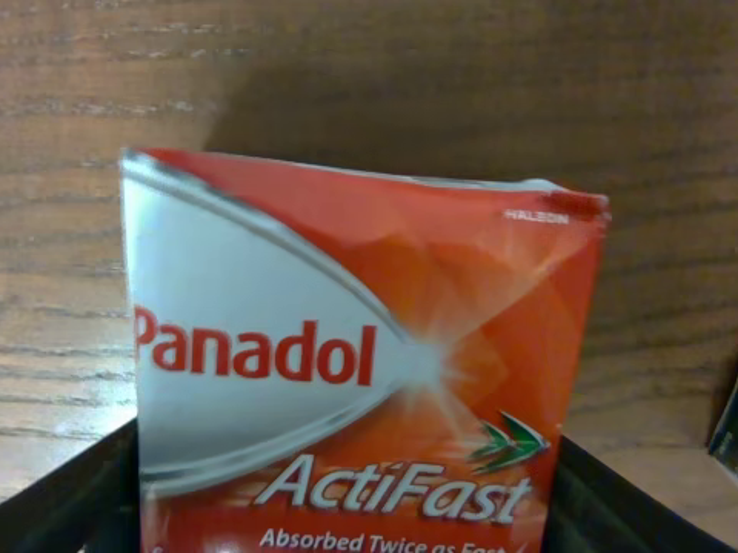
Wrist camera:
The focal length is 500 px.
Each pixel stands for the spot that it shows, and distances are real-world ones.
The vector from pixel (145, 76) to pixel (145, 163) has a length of 5 cm.
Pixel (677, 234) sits 11 cm from the camera.
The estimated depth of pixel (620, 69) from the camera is 10 cm.
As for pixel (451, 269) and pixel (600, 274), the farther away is pixel (600, 274).
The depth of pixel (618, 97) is 10 cm.
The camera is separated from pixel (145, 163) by 6 cm.
